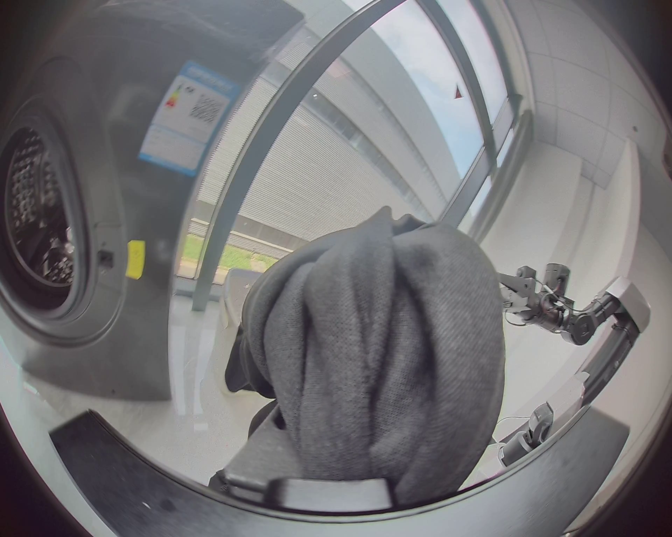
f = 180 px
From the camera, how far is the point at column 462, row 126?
It's about 0.951 m away.

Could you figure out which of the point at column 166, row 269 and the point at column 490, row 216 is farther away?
The point at column 490, row 216, it's more distant.

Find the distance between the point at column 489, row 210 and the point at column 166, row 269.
Approximately 2.029 m.

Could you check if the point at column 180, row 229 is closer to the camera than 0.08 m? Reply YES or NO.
NO.

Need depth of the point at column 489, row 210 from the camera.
Roughly 1.296 m.

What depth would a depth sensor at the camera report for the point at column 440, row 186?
It's roughly 1.218 m from the lens.

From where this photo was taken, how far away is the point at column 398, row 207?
It's 1.142 m away.

